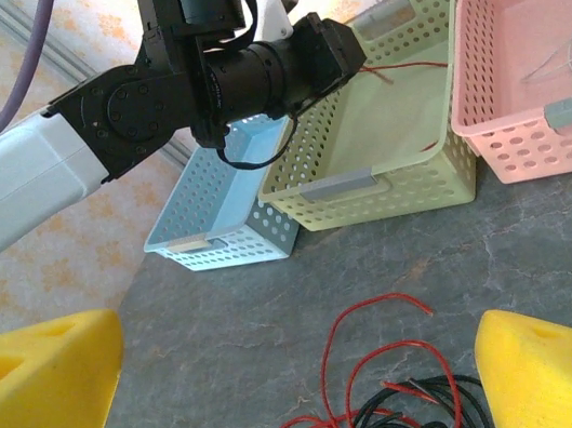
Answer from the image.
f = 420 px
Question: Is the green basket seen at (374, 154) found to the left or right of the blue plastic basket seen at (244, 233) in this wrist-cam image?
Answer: Right

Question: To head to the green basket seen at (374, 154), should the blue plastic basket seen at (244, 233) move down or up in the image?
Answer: Up

